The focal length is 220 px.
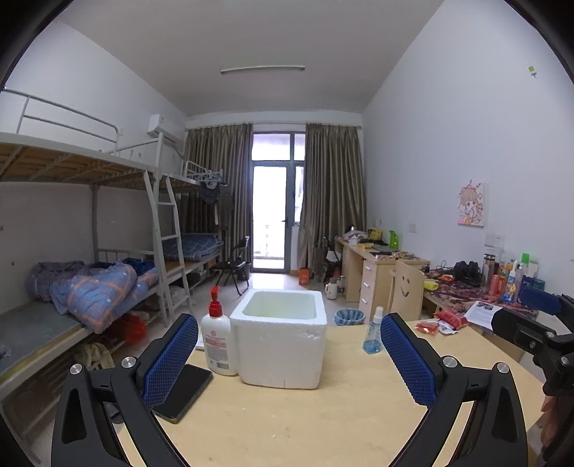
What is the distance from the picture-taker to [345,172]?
3.575m

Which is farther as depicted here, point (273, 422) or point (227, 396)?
point (227, 396)

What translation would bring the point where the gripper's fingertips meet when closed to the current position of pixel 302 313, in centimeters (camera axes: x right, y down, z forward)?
(3.4, 11.6, 38.2)

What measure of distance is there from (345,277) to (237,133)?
3.056 metres

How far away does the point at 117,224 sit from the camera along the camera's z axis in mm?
2153

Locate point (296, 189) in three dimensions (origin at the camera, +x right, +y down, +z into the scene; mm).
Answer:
(139, -1076, 3820)

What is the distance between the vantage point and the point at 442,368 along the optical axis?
0.059 meters

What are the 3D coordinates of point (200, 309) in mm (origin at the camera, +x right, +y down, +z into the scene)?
(-1003, 672, 2303)

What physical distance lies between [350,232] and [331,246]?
0.395 m

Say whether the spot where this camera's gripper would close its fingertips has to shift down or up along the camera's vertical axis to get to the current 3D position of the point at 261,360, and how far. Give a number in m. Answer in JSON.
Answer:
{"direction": "down", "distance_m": 0.172}

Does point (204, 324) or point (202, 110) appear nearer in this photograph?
point (204, 324)

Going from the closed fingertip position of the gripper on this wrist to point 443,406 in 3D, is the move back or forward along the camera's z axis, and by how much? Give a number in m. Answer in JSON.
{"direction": "back", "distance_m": 0.089}

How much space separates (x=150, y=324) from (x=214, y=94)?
136.48 inches

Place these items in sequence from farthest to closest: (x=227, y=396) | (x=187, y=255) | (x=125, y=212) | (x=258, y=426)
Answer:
1. (x=187, y=255)
2. (x=125, y=212)
3. (x=227, y=396)
4. (x=258, y=426)

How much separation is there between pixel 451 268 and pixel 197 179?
10.324ft

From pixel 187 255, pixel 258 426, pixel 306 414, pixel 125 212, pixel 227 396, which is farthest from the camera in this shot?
pixel 187 255

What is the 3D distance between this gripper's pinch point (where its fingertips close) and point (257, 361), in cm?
30.7

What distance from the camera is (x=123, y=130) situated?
1916mm

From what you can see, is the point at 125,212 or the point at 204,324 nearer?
the point at 204,324

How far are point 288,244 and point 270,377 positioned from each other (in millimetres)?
3590

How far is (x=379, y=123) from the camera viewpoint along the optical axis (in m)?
2.691

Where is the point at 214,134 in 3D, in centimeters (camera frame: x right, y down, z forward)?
(-135.8, -211.8, 350.6)

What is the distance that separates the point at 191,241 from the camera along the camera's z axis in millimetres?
3264

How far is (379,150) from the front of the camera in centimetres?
283.8

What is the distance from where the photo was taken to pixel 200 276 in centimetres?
299.3

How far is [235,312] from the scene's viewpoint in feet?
1.285

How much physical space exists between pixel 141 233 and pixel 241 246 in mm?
1544
